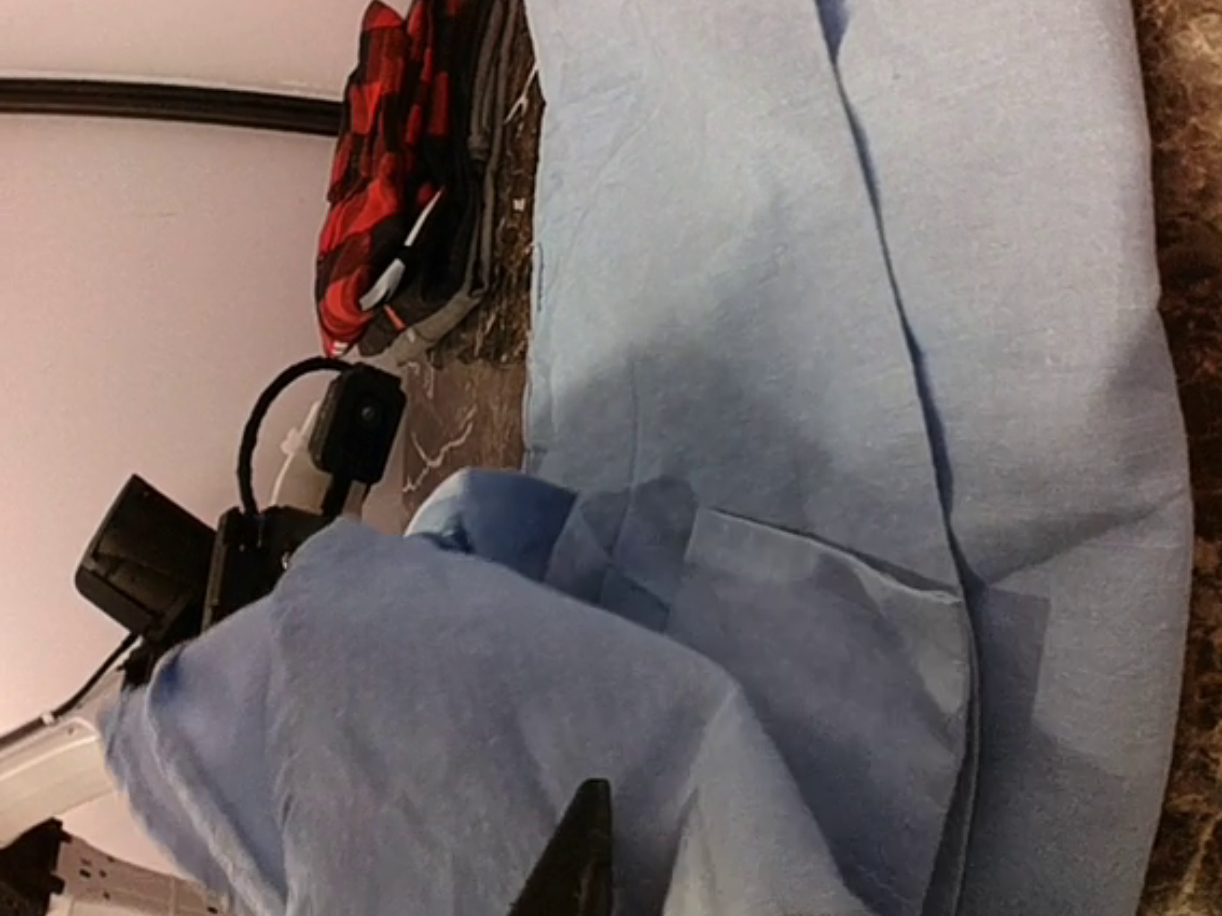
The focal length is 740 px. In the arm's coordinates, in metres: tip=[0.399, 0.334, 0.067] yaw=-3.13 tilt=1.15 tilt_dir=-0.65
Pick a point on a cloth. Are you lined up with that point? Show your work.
Cloth: pixel (841, 733)
Spot straight below the gripper: (886, 755)
Offset right in the image ≈ -0.010 m
Offset up in the image ≈ 0.002 m
Image right, in the arm's axes = (cos(yaw), sin(yaw)) = (cos(-3.13), sin(-3.13)) = (-1.000, -0.012)
Image up, in the arm's axes = (-sin(yaw), cos(yaw)) = (0.012, -1.000)
Move = offset right * image right + offset up * image up = -0.010 * (-1.000, -0.012) + 0.002 * (0.012, -1.000) = (0.010, -0.002) m
Target = tip + move = (0.399, 0.334) + (0.010, -0.002) = (0.409, 0.332) m
Distance to move = sqrt(0.010^2 + (-0.002)^2) = 0.010 m
Lined up (within 0.02 m)? 0.010 < 0.02, so yes
